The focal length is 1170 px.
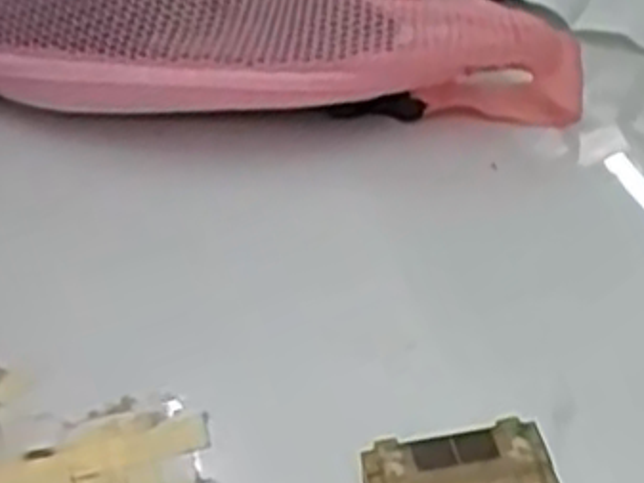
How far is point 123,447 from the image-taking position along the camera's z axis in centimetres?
36.9

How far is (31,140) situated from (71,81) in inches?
1.31

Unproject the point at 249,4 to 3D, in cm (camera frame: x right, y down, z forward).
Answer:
(-3.2, -10.7, 53.8)

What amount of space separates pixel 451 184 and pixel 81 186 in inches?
6.40

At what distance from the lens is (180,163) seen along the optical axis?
519 millimetres

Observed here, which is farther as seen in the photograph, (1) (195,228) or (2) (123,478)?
(1) (195,228)

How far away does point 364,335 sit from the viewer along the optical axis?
1.616 feet

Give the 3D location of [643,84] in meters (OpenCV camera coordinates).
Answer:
(0.150, -0.073, 0.538)

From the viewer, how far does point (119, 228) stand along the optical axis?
0.524 metres

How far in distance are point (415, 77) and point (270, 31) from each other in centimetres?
6.6

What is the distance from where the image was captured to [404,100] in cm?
51.1

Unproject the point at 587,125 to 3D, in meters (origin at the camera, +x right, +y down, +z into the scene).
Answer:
(0.116, -0.051, 0.505)

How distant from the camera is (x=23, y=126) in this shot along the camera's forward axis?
0.540 meters

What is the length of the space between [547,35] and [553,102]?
29mm

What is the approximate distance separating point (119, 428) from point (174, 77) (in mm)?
172

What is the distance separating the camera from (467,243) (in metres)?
0.486

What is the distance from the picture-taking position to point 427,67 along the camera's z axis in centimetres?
50.6

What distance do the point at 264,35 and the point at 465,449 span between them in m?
0.250

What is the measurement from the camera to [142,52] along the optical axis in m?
0.521
